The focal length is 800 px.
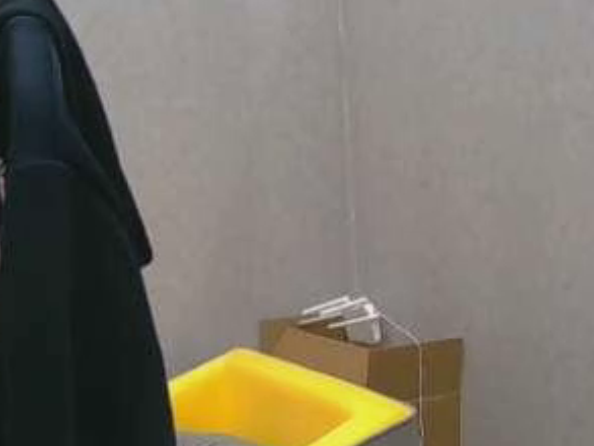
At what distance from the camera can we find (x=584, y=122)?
142.7 cm

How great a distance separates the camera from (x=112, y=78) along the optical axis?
7.152 ft

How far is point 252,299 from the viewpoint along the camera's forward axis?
235.9 cm

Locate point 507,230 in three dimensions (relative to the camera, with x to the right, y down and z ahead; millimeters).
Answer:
(400, 14, 1491)

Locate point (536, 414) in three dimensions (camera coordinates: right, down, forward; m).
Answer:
(0.458, 0.365, 1.465)

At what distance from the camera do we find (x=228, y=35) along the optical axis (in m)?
2.332

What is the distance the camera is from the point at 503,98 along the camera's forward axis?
58.85 inches

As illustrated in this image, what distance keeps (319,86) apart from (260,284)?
2.024ft

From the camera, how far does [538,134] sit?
4.894ft

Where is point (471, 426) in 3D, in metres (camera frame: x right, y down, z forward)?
(0.342, 0.398, 1.506)

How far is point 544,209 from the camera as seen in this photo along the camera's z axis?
148.5 cm

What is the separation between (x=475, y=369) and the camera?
1.528 metres

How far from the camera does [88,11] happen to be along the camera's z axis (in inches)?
84.64
